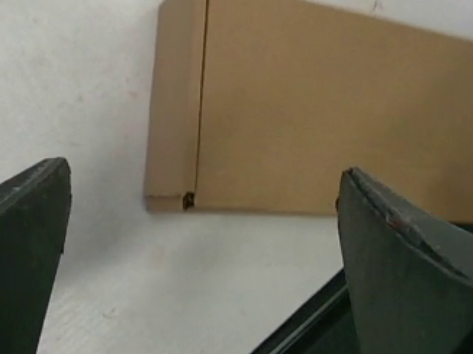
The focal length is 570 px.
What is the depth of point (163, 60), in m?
0.254
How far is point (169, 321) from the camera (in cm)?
25.5
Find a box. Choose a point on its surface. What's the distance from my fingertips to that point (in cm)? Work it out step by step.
Where the fingertips would meet: pixel (201, 176), depth ~ 14.9 cm
Box: pixel (279, 90), depth ~ 23.6 cm
Forward = object depth - fingertip depth = 23.6 - 14.9 = 8.7 cm
Right of the fingertips ~ 2.9 cm
Down from the fingertips ~ -2.5 cm
Total distance = sqrt(forward**2 + right**2 + down**2) = sqrt(8.7**2 + 2.9**2 + (-2.5)**2) = 9.5 cm
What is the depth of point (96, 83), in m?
0.254
